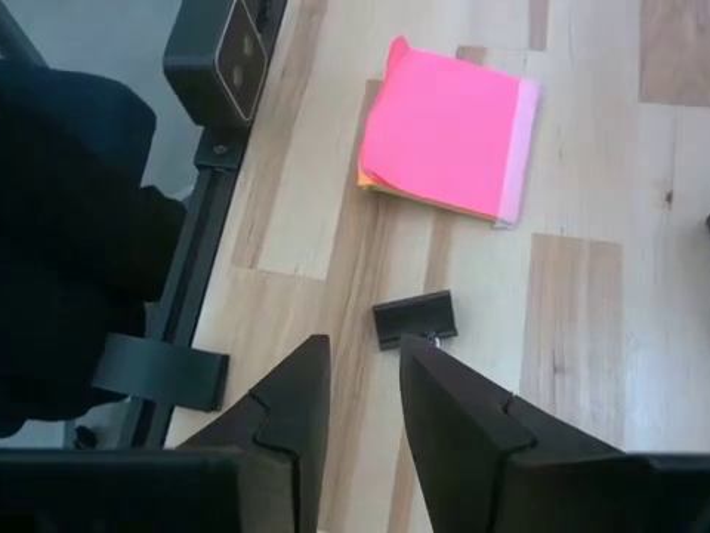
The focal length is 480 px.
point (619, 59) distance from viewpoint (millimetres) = 247
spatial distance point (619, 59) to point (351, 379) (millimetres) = 205
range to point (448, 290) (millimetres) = 203
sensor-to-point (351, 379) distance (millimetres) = 203
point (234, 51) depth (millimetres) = 212
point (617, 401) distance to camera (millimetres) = 195
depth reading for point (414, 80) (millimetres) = 230
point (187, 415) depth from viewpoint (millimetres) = 202
